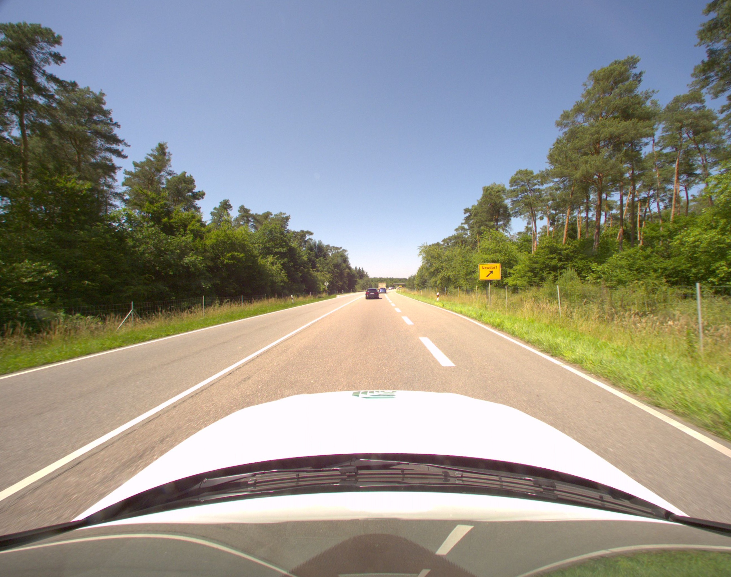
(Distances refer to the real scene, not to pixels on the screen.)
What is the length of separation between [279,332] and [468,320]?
7832 mm

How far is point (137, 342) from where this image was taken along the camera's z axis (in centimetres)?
814

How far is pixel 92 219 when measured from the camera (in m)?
19.5

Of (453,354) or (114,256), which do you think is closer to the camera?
(453,354)

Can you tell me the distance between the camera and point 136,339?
8386 mm

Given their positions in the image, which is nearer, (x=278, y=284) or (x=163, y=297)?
(x=163, y=297)

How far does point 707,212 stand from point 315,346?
25080 mm

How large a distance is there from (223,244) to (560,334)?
2779 cm

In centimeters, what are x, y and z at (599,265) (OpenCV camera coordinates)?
(1869, -175, 2230)

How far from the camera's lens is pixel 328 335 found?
8.78m

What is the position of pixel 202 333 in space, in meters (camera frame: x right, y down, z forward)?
(-5.99, 1.64, 9.78)

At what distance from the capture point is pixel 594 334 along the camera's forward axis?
7.60m

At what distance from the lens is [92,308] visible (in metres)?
15.9

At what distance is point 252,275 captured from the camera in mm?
28326

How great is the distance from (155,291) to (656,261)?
106 ft

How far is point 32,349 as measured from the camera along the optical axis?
23.7ft

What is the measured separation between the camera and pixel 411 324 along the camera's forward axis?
11.0 meters

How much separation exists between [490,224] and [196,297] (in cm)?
4278

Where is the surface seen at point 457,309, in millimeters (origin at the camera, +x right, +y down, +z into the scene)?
(5164, 1322, 16342)

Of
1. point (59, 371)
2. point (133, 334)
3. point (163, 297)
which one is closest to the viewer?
point (59, 371)

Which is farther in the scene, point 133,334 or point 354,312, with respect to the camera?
point 354,312

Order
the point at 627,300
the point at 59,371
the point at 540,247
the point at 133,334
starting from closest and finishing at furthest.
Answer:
the point at 59,371
the point at 133,334
the point at 627,300
the point at 540,247

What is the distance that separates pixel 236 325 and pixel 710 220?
93.6 ft
